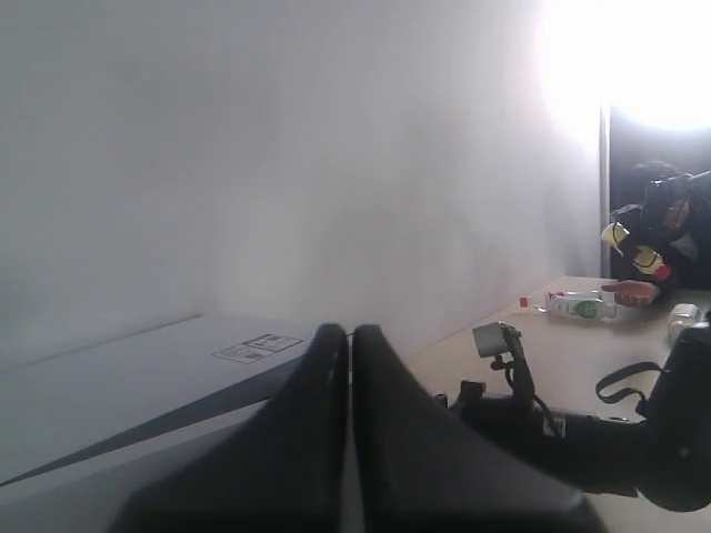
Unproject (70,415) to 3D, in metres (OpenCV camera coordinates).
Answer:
(-0.255, 0.157, 0.498)

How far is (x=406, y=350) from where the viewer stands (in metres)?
1.292

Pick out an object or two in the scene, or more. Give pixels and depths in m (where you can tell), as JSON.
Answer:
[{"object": "person", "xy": [656, 233]}, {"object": "small bottle", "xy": [578, 304], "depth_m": 1.605}]

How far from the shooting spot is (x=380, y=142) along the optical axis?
3.845 ft

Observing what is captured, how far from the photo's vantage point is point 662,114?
2442mm

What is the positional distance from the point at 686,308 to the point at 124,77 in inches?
57.16

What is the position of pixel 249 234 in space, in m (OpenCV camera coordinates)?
(-0.173, -0.012, 0.909)

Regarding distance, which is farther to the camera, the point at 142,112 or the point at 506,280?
the point at 506,280

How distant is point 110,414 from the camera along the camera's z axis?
495 millimetres

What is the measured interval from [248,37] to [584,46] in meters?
1.733

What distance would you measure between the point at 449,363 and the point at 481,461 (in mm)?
1253

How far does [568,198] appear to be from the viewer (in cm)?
210.9

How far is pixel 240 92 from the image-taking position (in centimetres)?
88.1

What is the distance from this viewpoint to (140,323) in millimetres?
771

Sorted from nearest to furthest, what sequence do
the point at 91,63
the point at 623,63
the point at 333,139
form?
the point at 91,63, the point at 333,139, the point at 623,63

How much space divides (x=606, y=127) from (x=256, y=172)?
2.049m

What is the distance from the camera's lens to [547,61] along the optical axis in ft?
6.169

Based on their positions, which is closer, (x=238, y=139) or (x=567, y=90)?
(x=238, y=139)
